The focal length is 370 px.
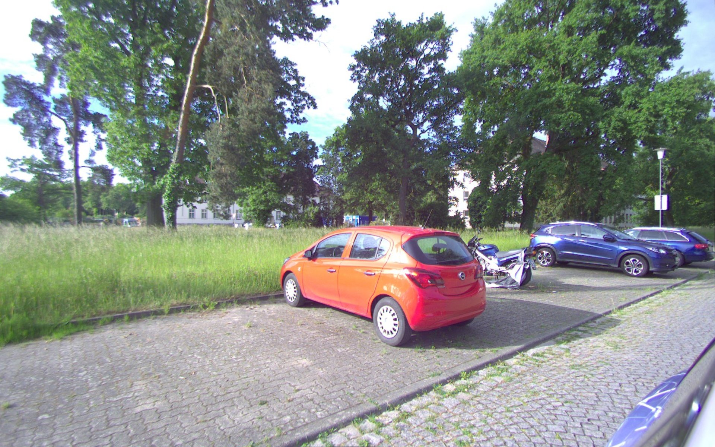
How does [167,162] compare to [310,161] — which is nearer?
[167,162]

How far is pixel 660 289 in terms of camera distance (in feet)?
28.6

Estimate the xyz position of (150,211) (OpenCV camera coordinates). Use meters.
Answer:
(-14.66, -0.56, 26.77)

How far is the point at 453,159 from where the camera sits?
26434 mm

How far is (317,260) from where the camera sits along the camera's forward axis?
610cm

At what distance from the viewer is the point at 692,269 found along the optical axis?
1256 centimetres

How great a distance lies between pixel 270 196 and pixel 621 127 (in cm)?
3811

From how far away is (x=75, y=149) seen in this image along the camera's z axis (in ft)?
118

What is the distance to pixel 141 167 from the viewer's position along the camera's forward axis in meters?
26.8

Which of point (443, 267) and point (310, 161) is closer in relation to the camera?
point (443, 267)

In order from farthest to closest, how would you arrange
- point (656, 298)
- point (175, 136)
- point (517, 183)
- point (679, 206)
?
point (679, 206) > point (517, 183) > point (175, 136) > point (656, 298)

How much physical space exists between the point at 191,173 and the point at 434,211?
22895 millimetres

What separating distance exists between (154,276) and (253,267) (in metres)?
1.86

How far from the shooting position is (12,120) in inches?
1369

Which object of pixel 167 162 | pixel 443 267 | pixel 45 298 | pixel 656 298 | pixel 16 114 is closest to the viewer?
pixel 443 267

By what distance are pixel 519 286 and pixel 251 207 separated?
44563 mm

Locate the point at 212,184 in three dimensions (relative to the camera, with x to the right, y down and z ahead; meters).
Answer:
(-8.11, -1.90, 21.37)

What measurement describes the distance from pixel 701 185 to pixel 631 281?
56.5m

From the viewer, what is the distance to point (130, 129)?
24395 mm

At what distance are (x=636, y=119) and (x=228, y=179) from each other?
28.8m

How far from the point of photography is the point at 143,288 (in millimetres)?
6517

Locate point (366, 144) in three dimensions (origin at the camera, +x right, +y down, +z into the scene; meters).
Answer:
(1.10, -5.82, 29.86)

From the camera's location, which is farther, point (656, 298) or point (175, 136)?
point (175, 136)
